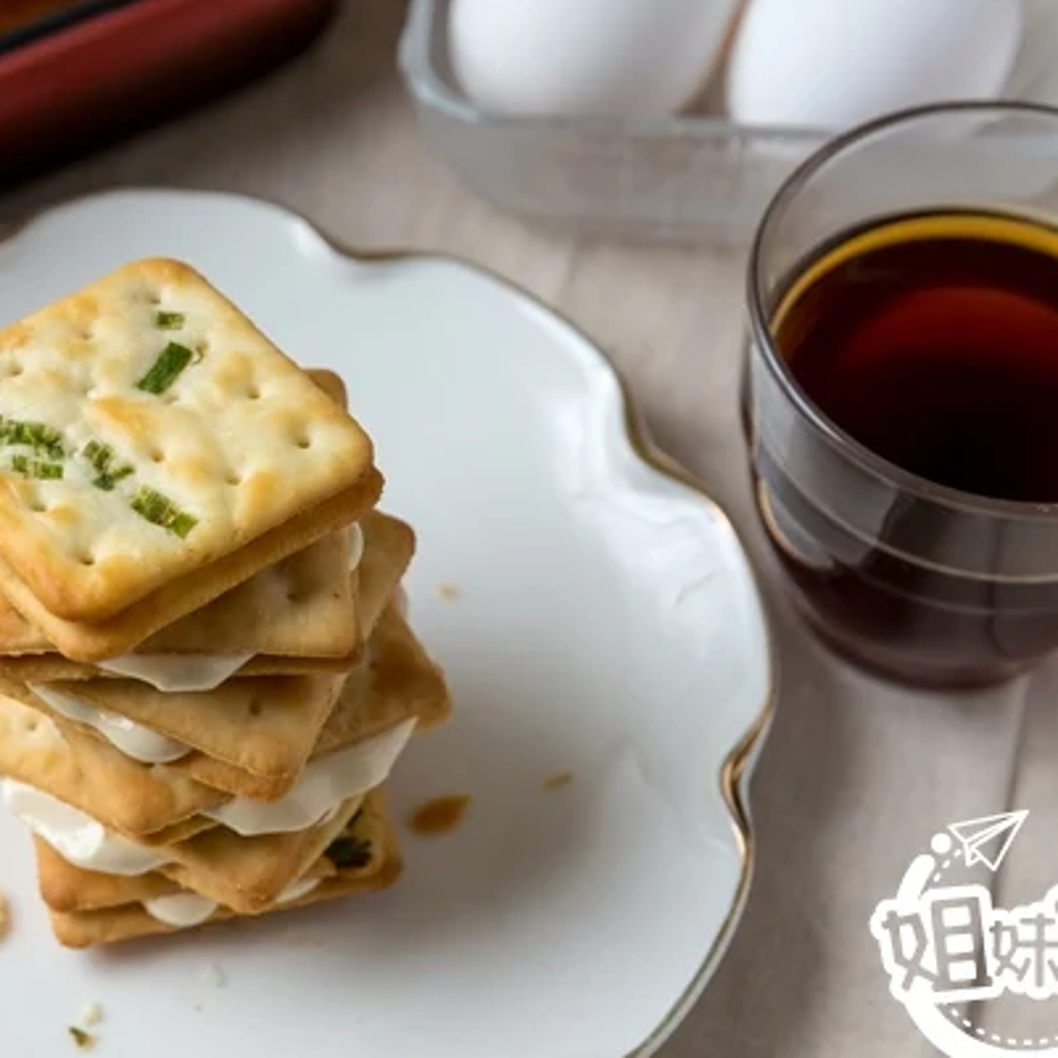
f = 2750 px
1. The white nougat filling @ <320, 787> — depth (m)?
Somewhere near 0.433 m.
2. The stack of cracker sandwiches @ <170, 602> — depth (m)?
Somewhere near 0.392 m.
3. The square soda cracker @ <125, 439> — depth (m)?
Somewhere near 0.411 m.
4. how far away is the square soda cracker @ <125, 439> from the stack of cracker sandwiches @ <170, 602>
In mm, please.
roughly 31 mm
